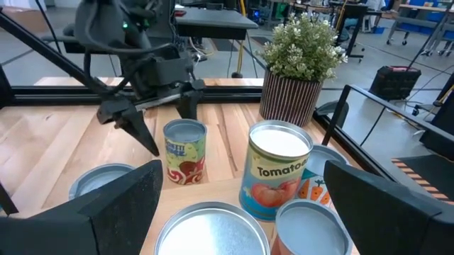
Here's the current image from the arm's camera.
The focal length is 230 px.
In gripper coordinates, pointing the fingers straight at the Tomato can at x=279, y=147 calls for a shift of 44 mm to the right and 43 mm down.
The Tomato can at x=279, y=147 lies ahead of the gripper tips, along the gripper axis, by 115 mm.
